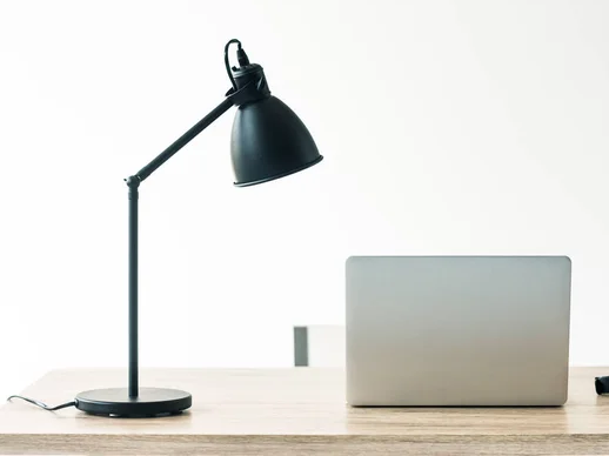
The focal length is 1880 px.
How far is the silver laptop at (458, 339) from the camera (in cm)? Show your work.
Edges: (345, 331), (569, 331)
Actual size: about 34.4 cm
Apparent size = 569 - 345 = 224 px
Depth = focal length * actual size / apparent size = 1880 * 34.4 / 224 = 288.7 cm
